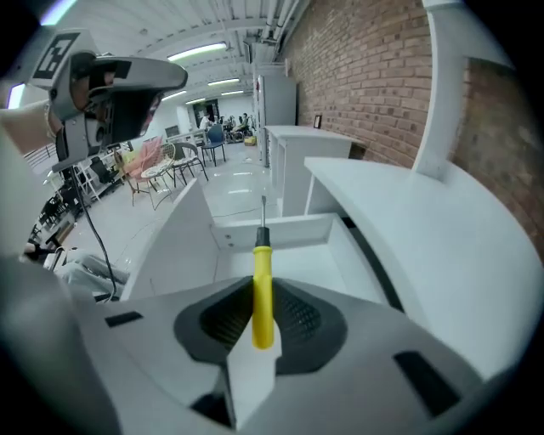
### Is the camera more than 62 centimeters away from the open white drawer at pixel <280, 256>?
No.

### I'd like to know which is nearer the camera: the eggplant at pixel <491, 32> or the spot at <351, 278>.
Not found.

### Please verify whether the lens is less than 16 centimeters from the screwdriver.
Yes.

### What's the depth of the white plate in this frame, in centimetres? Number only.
Can't see any white plate.

